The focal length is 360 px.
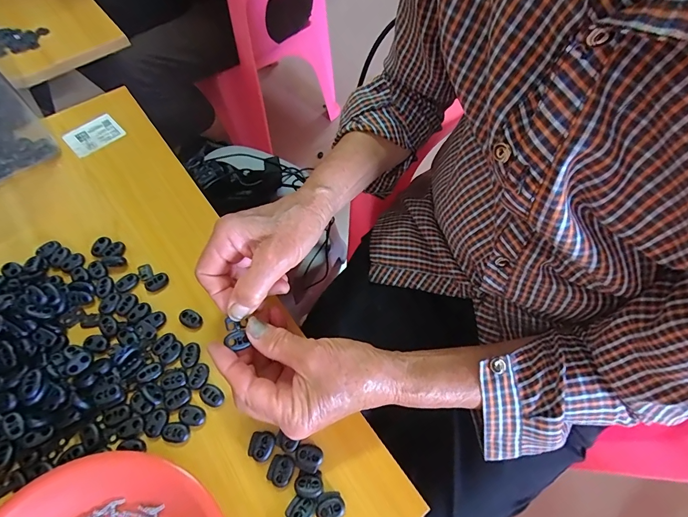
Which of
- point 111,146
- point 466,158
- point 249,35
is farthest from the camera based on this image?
point 249,35

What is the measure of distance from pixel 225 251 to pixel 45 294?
0.185m

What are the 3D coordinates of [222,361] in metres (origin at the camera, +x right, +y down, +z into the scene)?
(-0.090, 0.076, 0.278)

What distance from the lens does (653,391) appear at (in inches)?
10.22

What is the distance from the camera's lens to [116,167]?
43.9 cm

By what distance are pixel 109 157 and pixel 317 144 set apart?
28.25 inches

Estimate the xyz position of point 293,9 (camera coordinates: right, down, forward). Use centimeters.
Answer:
(-11.0, -54.4, 77.7)

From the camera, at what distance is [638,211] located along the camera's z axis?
0.662 ft

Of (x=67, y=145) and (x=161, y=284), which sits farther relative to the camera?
(x=67, y=145)

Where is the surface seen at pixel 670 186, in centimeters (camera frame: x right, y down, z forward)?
(17.3, -3.8, 18.4)

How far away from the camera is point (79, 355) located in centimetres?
32.6

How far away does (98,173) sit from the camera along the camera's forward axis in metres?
0.437

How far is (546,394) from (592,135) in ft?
0.691

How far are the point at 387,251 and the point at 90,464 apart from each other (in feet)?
1.072

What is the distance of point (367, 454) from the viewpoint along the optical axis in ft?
1.017

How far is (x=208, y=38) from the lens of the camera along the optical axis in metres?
0.700

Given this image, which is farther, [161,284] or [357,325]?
[357,325]

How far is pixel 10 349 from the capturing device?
32.2 centimetres

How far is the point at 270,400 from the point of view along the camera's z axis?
264mm

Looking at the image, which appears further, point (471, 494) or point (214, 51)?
point (214, 51)

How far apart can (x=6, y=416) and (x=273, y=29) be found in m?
0.788

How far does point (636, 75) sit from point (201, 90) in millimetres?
783

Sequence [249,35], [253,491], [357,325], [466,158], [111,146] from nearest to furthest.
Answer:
[253,491] < [466,158] < [357,325] < [111,146] < [249,35]
